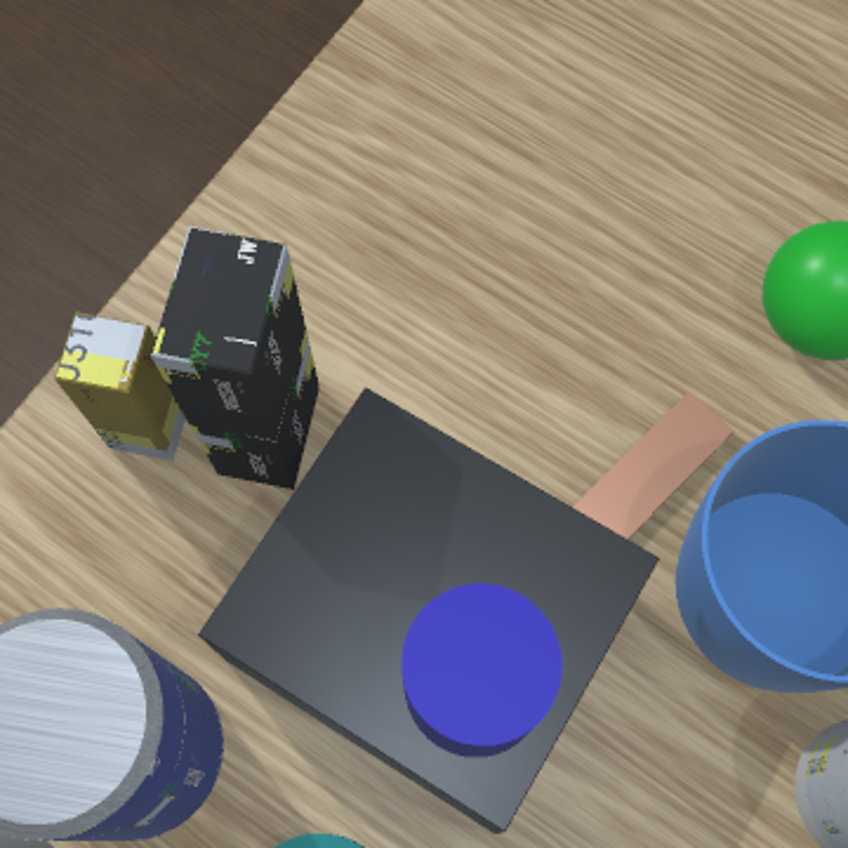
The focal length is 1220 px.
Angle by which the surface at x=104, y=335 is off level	0°
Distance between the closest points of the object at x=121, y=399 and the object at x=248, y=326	1.9 cm
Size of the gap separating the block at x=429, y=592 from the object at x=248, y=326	1.6 cm
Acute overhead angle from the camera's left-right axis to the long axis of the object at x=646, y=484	45°
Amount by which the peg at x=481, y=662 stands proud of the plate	5.2 cm
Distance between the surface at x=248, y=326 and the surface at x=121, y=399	8.0 cm
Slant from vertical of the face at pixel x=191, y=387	0°
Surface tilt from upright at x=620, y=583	90°
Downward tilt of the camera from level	71°
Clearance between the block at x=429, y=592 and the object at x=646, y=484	0.4 cm
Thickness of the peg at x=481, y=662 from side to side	4.8 cm
